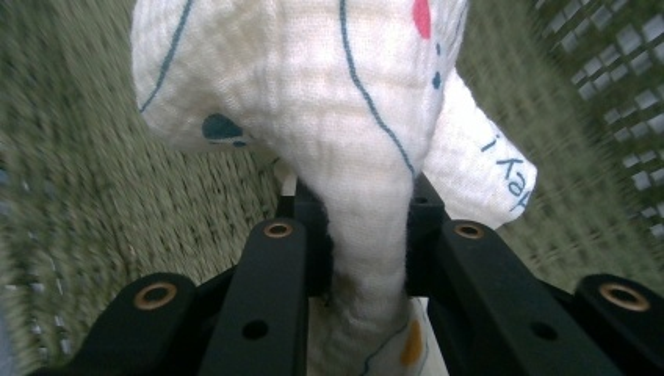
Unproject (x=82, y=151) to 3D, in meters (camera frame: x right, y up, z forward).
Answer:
(-0.131, 0.019, 0.176)

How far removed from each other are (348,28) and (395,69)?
13mm

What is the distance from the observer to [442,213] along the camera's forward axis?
83 mm

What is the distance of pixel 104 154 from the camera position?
18.2 cm

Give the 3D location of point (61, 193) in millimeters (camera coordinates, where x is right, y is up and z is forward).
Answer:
(-119, -2, 149)

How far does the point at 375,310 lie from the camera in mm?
85

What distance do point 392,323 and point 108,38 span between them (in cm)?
21.2

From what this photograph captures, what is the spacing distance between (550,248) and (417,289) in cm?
12.2

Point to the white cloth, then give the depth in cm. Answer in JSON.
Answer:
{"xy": [329, 118], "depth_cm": 7.4}

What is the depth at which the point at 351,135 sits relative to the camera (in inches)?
2.92

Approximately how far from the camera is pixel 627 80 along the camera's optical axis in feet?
0.49

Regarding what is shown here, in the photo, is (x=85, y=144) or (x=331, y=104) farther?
(x=85, y=144)

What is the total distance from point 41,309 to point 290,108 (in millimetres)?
118

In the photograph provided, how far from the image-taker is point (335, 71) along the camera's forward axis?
0.234 feet

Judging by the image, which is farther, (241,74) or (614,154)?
(614,154)

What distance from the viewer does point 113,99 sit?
0.19 m

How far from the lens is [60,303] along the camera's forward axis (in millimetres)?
126

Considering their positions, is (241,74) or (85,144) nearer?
(241,74)
